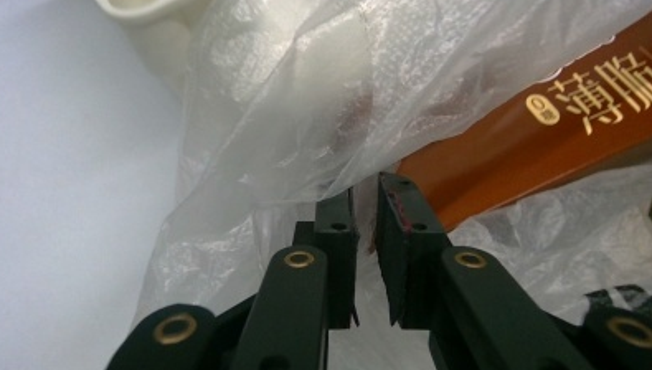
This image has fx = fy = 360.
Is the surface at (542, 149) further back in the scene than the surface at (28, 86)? Nope.
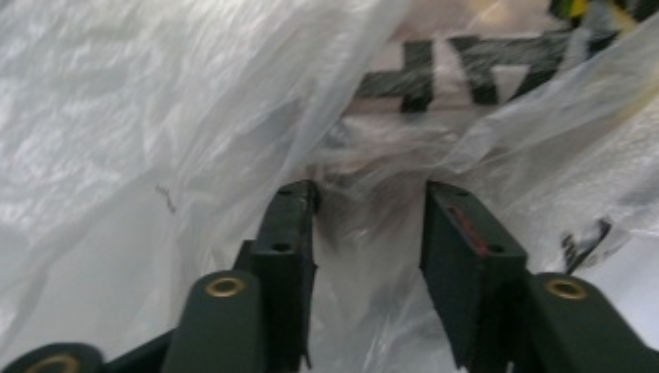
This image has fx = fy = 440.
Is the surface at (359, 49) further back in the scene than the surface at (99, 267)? Nope.
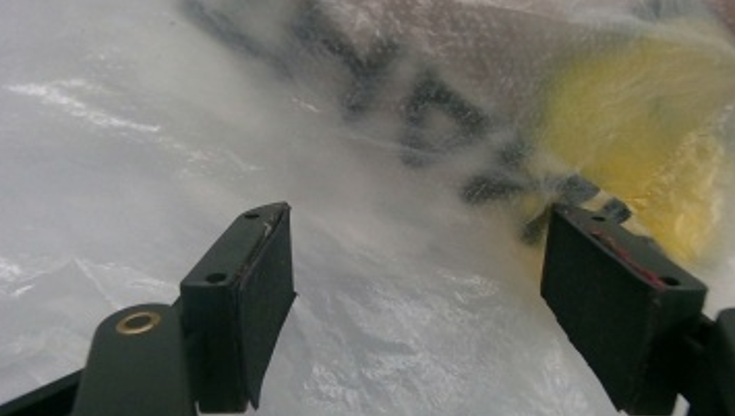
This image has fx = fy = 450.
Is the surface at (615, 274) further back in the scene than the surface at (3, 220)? Nope.
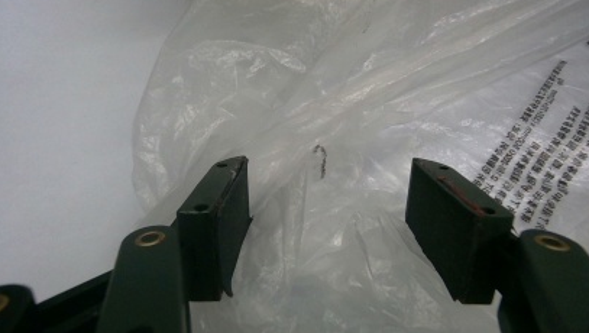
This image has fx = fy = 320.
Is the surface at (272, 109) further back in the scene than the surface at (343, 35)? Nope.
